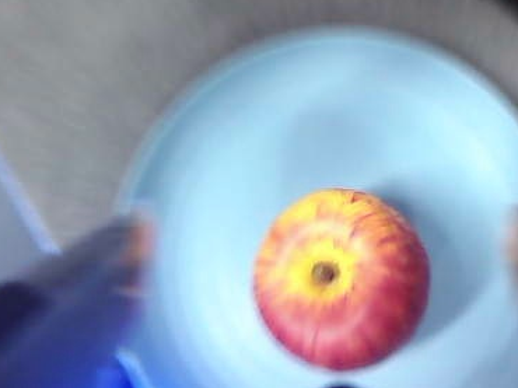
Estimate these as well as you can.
Give the distance from the end effector fingertips to the plate near (374, 111).
Approx. 18.5 centimeters.
